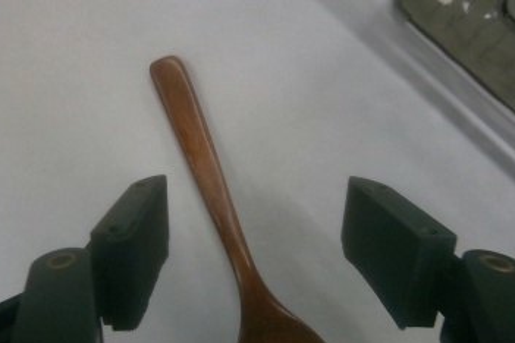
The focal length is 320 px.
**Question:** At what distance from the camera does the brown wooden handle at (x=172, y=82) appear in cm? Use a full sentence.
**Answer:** The range from the camera to the brown wooden handle at (x=172, y=82) is 14.2 cm.

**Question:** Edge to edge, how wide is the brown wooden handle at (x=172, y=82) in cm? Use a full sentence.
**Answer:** The physical width of the brown wooden handle at (x=172, y=82) comes out to 1.2 cm.

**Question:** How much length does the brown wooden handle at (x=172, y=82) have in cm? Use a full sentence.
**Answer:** Taking its longest dimension, the brown wooden handle at (x=172, y=82) measures about 10.4 cm.

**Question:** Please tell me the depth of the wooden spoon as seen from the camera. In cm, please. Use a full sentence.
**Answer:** The wooden spoon is at a depth of 12.9 cm.

